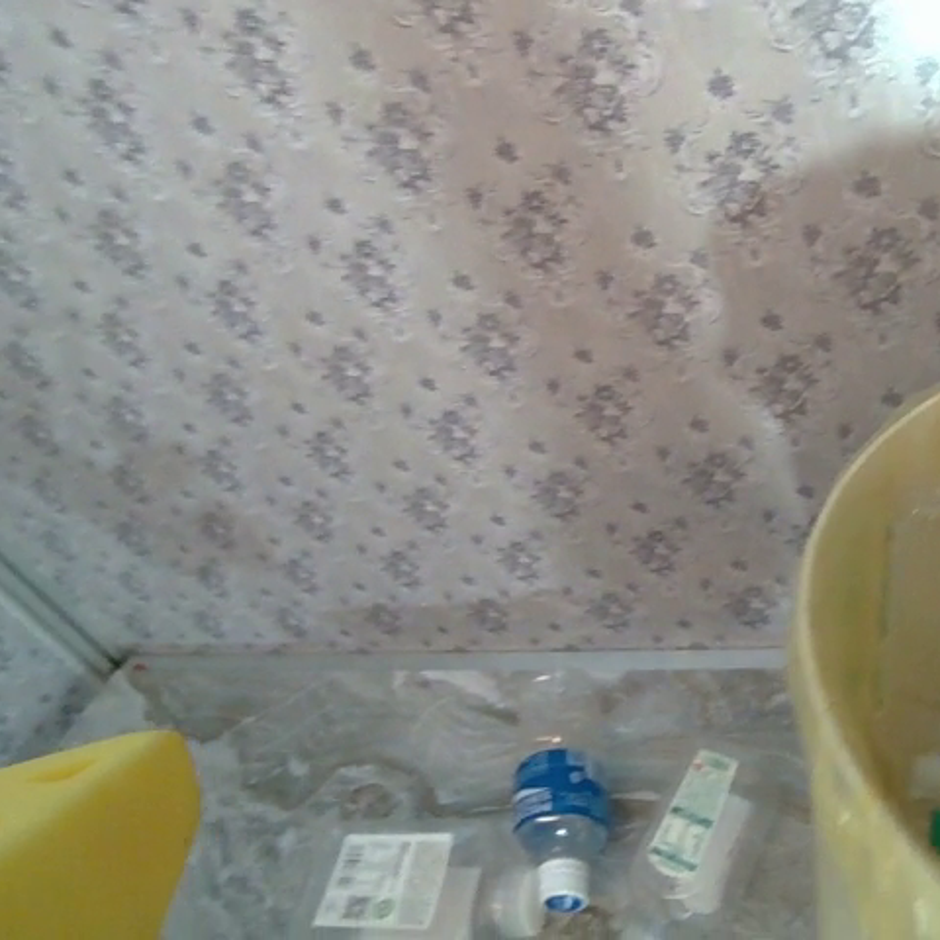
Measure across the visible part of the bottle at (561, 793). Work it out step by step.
Actual size ≈ 5.9 cm
Endpoints: (516, 793), (606, 793)
Size in pixels = 606 - 516 = 90 px
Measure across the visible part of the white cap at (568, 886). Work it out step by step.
Actual size ≈ 3.0 cm
Endpoints: (539, 886), (588, 886)
Size in pixels = 588 - 539 = 49 px
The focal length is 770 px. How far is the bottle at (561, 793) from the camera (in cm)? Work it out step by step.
Depth = focal length · actual size / size in pixels = 770 · 5.9 / 90 = 50.5 cm
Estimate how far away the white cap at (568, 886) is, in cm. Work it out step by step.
Depth = focal length · actual size / size in pixels = 770 · 3.0 / 49 = 47.1 cm
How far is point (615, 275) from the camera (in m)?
0.439
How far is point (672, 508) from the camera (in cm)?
54.5
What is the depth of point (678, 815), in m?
0.453
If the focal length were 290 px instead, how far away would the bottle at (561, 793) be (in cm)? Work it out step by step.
Depth = focal length · actual size / size in pixels = 290 · 5.9 / 90 = 19.0 cm
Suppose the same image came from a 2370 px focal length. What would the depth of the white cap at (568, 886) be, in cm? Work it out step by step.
Depth = focal length · actual size / size in pixels = 2370 · 3.0 / 49 = 145.1 cm
